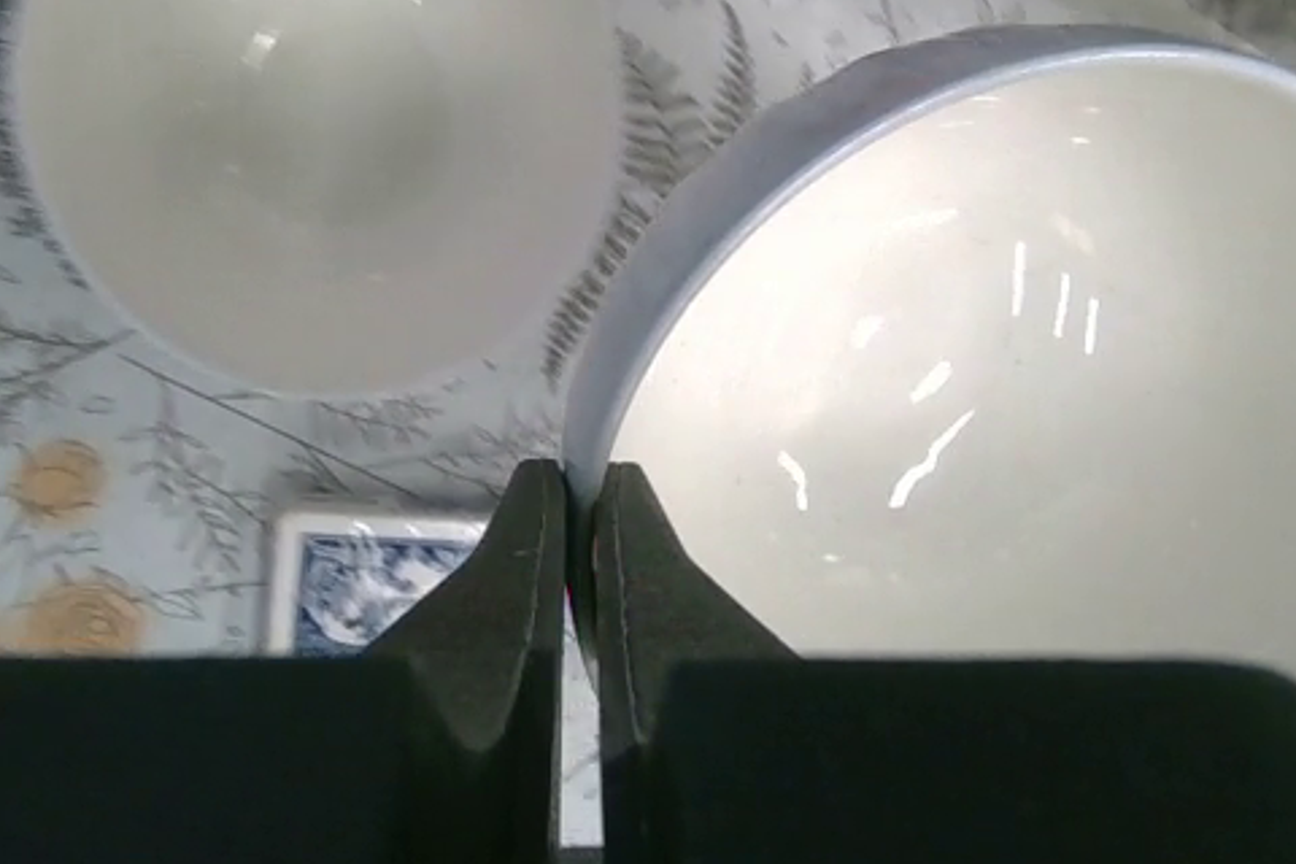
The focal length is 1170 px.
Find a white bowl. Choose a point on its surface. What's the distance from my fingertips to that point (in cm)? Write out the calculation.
Where the fingertips would meet: pixel (593, 472), depth ≈ 14.9 cm
White bowl: pixel (314, 71), depth ≈ 25.2 cm
Forward = object depth − fingertip depth = 25.2 − 14.9 = 10.3 cm
Right of the fingertips ≈ -6.2 cm
Down from the fingertips ≈ -7.4 cm
Straight-line distance = √(forward² + right² + down²) = √(10.3² + (-6.2)² + (-7.4)²) = 14.1 cm
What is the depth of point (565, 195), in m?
0.23
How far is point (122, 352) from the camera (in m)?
0.28
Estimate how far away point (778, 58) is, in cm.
31.0
